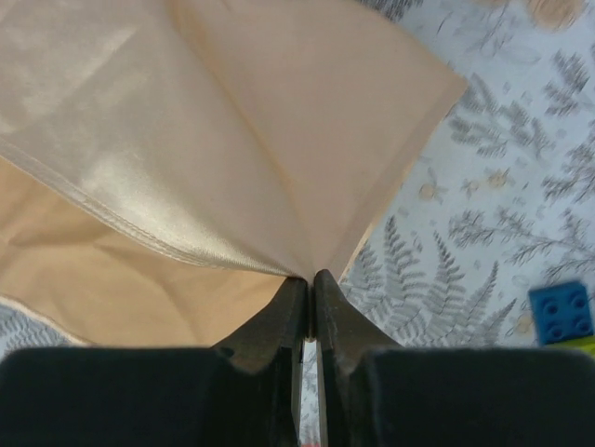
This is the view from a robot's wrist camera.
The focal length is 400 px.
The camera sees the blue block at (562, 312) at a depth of 239 millimetres.
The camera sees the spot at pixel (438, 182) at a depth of 243 millimetres.
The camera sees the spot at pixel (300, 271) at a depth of 141 millimetres.
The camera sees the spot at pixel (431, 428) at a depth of 29 millimetres.
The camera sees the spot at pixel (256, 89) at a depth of 203 millimetres.
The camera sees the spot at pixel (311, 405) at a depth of 284 millimetres.
